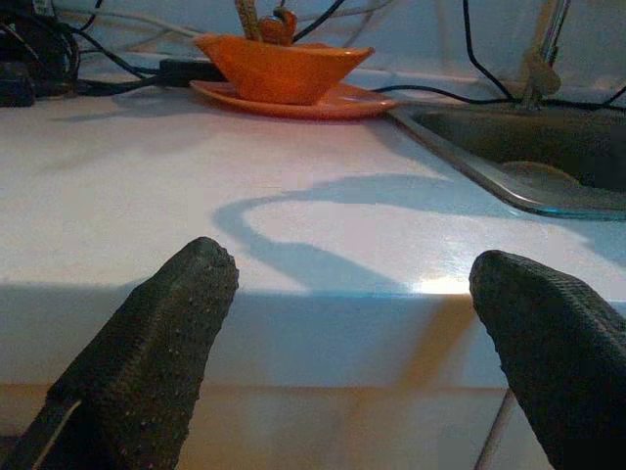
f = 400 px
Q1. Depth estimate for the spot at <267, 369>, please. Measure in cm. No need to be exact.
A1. Close to 13 cm.

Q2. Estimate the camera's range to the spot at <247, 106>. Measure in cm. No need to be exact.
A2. It's 38 cm away.

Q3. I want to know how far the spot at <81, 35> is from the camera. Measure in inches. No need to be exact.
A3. About 21 in from the camera.

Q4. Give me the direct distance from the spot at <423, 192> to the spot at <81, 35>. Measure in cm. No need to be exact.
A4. Roughly 55 cm in a straight line.

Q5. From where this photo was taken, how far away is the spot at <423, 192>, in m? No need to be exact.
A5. It's about 0.22 m away.

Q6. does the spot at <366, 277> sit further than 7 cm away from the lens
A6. yes

